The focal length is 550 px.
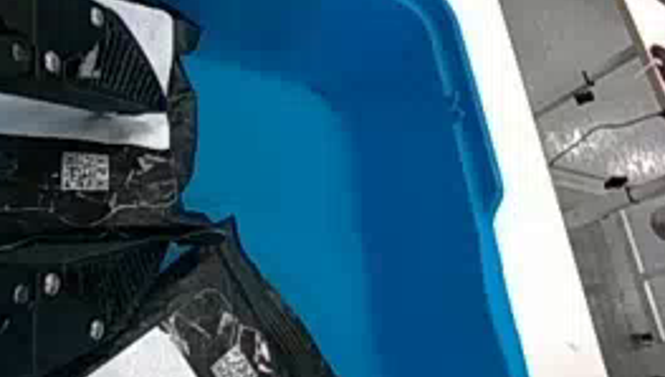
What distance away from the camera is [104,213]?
0.542 ft

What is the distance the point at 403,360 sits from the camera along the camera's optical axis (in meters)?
0.249

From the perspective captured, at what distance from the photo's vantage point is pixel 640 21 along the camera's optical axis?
0.964 m

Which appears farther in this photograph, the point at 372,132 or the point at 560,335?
the point at 560,335

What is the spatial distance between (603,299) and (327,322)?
1901 mm

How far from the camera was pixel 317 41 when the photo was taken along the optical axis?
0.278 meters

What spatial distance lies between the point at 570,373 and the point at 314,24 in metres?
0.272

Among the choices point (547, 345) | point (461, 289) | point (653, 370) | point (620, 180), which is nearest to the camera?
point (461, 289)

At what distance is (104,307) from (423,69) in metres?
0.190

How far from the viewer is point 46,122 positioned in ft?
0.545

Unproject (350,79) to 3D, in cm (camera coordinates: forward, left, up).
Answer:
(30.0, -1.0, 6.0)

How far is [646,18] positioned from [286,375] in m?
1.057

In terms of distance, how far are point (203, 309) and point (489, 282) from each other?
11.7cm

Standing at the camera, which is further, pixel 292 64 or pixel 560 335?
pixel 560 335

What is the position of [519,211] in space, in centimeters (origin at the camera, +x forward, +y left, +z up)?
(38.8, -13.3, -1.6)

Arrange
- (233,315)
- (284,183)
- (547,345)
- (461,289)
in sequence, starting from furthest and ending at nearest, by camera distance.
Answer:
1. (547,345)
2. (284,183)
3. (461,289)
4. (233,315)

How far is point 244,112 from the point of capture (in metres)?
0.268

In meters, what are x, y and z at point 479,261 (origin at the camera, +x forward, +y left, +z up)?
(0.231, -0.062, -0.031)

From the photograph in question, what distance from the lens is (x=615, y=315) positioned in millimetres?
1884

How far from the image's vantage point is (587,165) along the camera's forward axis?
221.8 cm

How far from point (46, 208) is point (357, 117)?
0.581ft

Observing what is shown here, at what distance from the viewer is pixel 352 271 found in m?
0.272

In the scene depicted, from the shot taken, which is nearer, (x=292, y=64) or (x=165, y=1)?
(x=165, y=1)
